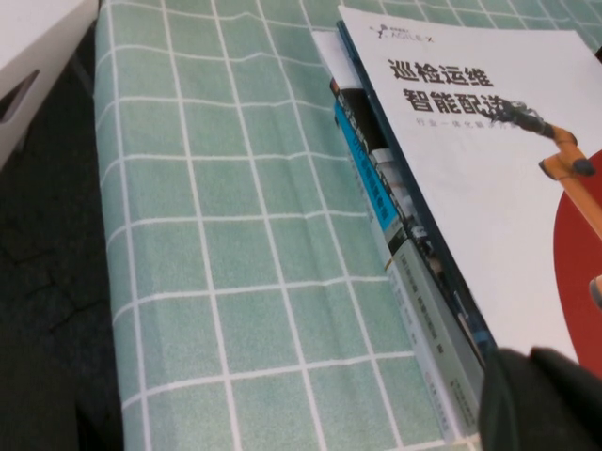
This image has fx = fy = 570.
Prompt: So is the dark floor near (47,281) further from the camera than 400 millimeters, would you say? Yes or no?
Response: Yes.

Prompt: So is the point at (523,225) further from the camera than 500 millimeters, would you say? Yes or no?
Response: No.

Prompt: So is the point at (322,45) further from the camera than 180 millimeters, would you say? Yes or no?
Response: Yes.

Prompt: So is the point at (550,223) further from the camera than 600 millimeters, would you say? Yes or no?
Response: No.

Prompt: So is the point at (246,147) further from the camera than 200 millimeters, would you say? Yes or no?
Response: Yes.

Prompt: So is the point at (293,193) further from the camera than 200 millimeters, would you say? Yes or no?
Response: Yes.

